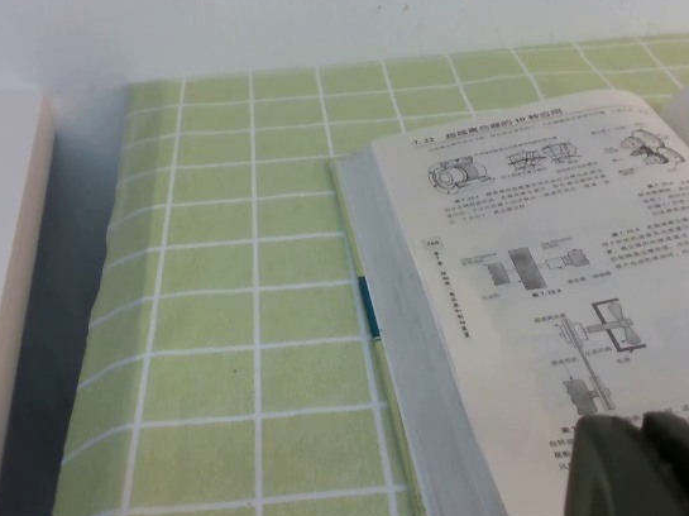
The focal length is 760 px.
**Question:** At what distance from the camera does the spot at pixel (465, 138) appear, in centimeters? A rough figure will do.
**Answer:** Around 46 cm.

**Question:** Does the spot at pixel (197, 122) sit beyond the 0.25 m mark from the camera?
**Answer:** yes

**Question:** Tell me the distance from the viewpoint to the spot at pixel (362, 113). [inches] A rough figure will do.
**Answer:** Close to 21 in.

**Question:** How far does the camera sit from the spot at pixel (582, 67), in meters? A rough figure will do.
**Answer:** The spot at pixel (582, 67) sits about 0.57 m away.

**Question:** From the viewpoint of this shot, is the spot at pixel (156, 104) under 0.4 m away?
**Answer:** no

